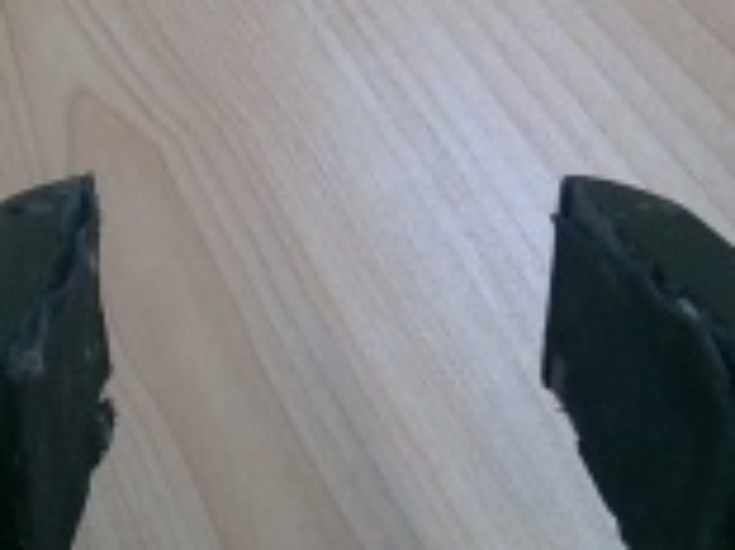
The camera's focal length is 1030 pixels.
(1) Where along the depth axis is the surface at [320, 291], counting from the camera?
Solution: Around 19.4 cm.
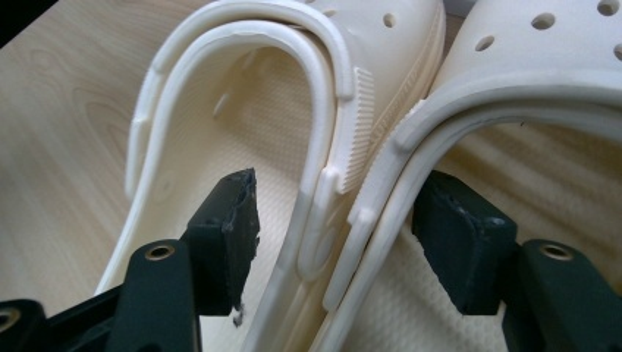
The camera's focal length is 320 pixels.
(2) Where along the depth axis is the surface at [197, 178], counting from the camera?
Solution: Around 19.8 cm.
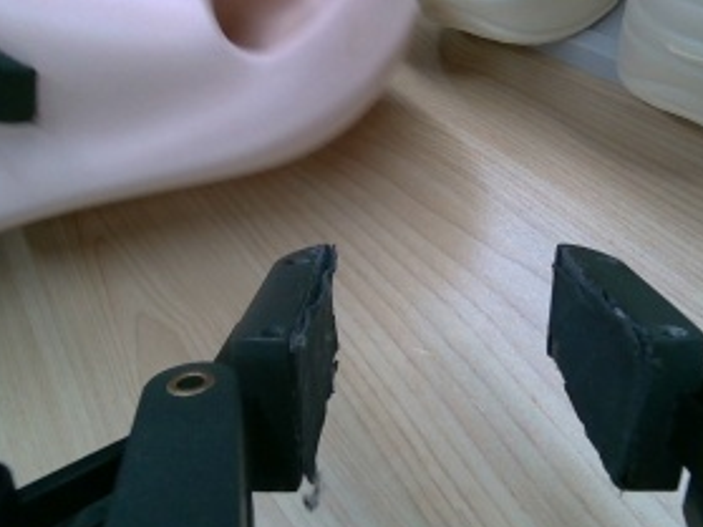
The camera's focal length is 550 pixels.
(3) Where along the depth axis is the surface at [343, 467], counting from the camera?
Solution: Around 17.9 cm.
